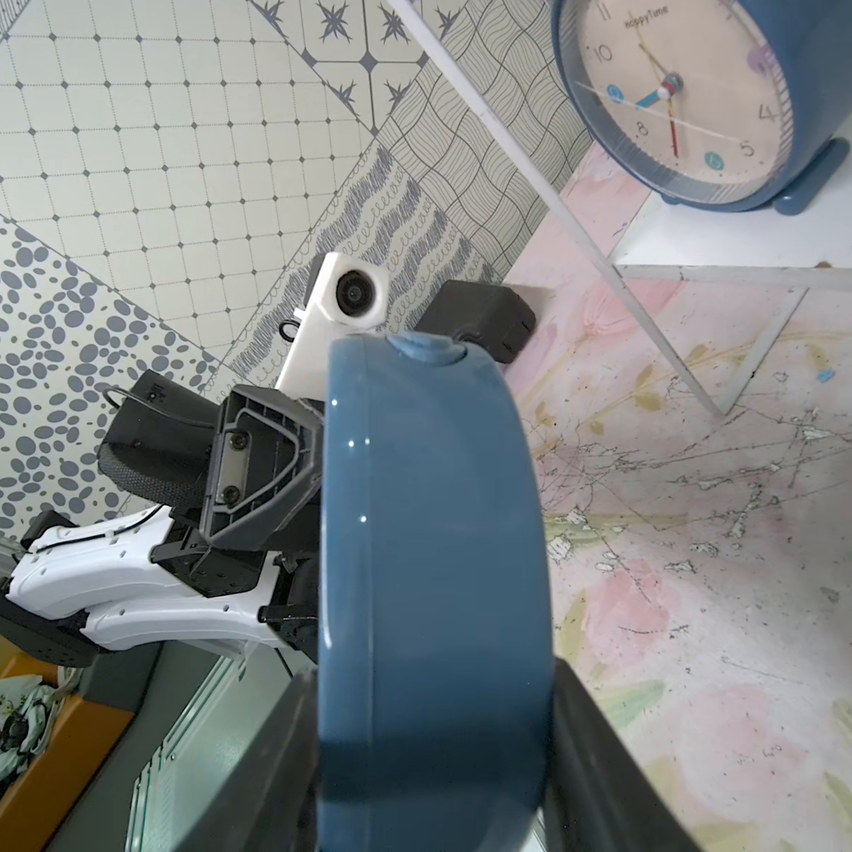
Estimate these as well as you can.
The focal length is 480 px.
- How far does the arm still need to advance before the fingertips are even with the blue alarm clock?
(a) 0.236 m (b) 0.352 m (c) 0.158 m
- c
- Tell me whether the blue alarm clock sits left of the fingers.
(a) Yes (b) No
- b
